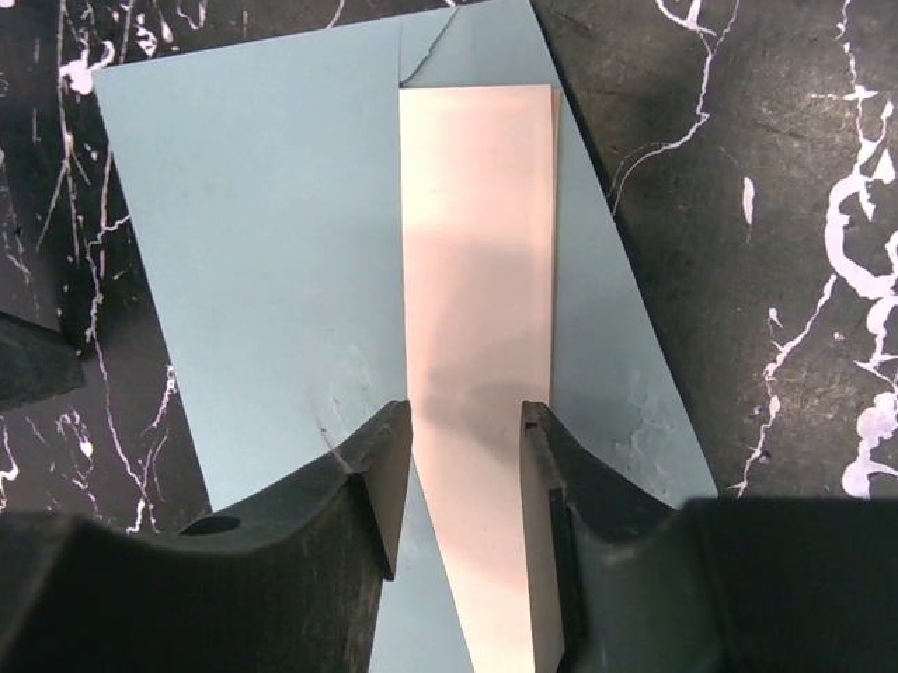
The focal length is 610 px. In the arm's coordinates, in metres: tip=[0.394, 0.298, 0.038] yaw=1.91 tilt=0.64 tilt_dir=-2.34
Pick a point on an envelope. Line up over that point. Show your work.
Envelope: at (250, 125)
Spot straight below the gripper: (486, 386)
Error right in the picture ~ -0.065 m
Error up in the picture ~ 0.068 m
Picture right, in the arm's axes = (cos(yaw), sin(yaw)) = (cos(1.91), sin(1.91)) = (-0.333, 0.943)
Picture up, in the arm's axes = (-sin(yaw), cos(yaw)) = (-0.943, -0.333)
Move = error right * picture right + error up * picture up = -0.065 * (-0.333, 0.943) + 0.068 * (-0.943, -0.333) = (-0.042, -0.084) m
New position = tip + move = (0.394, 0.298) + (-0.042, -0.084) = (0.352, 0.214) m
Distance to move = sqrt((-0.042)**2 + (-0.084)**2) = 0.094 m
Lined up before the move (within 0.02 m)? 0.094 >= 0.02, so no
